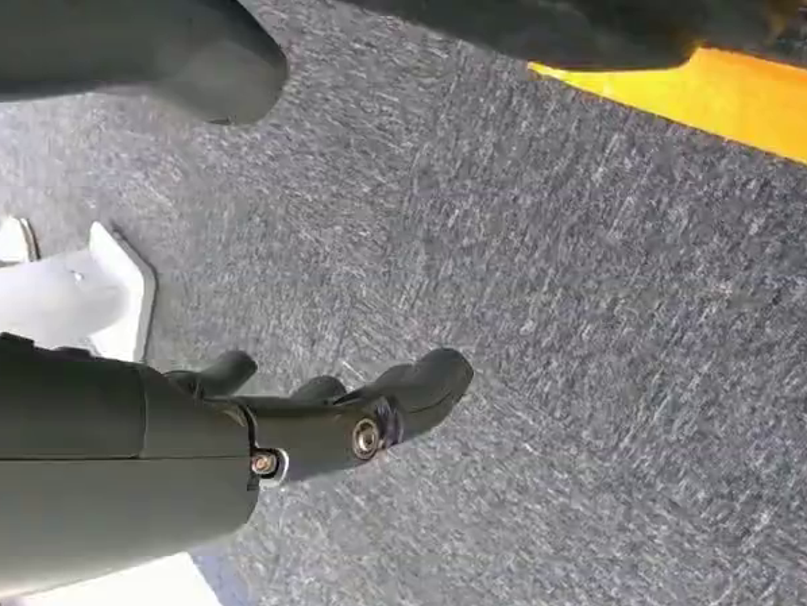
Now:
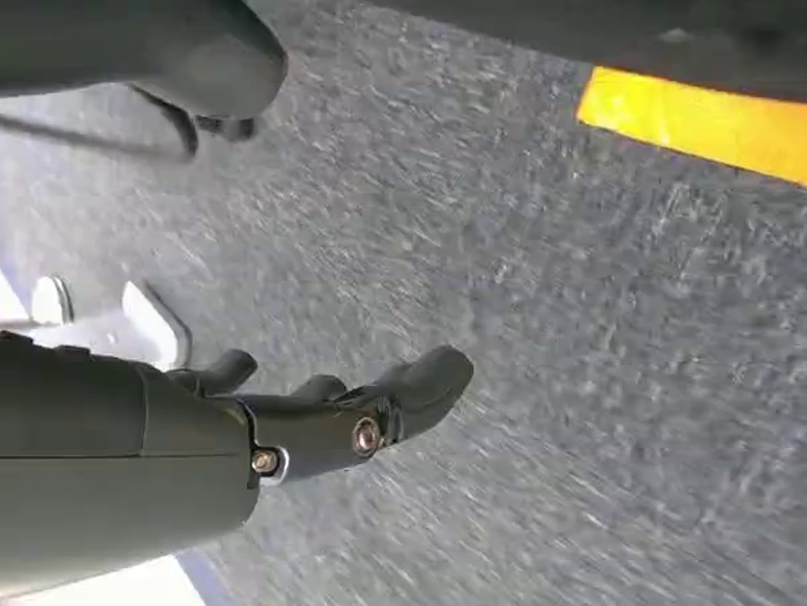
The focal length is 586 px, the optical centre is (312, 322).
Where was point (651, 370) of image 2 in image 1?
[583, 310]
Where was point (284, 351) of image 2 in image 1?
[249, 291]
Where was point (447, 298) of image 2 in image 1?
[403, 241]
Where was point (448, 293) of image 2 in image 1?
[404, 236]
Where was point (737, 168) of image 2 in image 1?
[668, 120]
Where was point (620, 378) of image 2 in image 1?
[556, 317]
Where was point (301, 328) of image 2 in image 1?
[265, 269]
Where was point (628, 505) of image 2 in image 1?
[557, 433]
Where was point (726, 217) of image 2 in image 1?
[656, 167]
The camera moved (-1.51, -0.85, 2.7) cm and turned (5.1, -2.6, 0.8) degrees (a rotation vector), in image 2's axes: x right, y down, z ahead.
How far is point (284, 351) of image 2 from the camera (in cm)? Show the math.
Same point in image 1: (249, 291)
Lens distortion: small
Without the rotation = (249, 291) rotated by (-5.1, 2.6, -0.8) degrees = (276, 344)
Parallax in x = 276 - 284 = -8 px, too small to triangulate
Depth by eye ≈ 85.2 cm
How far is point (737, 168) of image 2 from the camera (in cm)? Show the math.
Same point in image 1: (668, 120)
Lens distortion: small
Without the rotation = (668, 120) rotated by (-5.1, 2.6, -0.8) degrees = (693, 167)
Parallax in x = 693 - 737 = -44 px
Pixels from centre = 693 - 312 = 381 px
Depth = (focal length · move right - pixels from centre · move ahead) / parallax = (586 · (-1.51) - 381 · 2.7) / (-44) = (-884.86 - 1028.7) / (-44) = -1913.56 / (-44) = 43.5 cm
